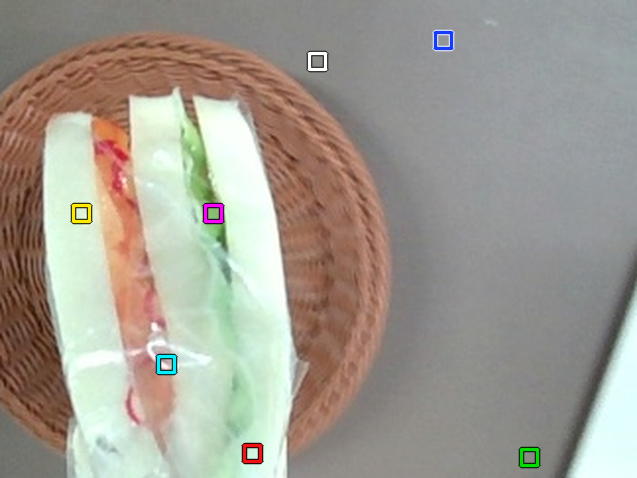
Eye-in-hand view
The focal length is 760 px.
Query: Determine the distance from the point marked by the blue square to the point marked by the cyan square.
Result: 16.0 in
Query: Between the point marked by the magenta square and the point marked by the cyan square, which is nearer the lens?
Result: The point marked by the cyan square
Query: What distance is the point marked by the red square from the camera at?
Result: 5.2 in
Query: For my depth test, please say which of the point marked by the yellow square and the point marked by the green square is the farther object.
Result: The point marked by the green square
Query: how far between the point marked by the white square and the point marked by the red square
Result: 15.8 in
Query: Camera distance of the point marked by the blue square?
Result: 19.6 in
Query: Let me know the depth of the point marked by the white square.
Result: 19.8 in
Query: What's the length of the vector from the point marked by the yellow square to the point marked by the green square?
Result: 18.6 in
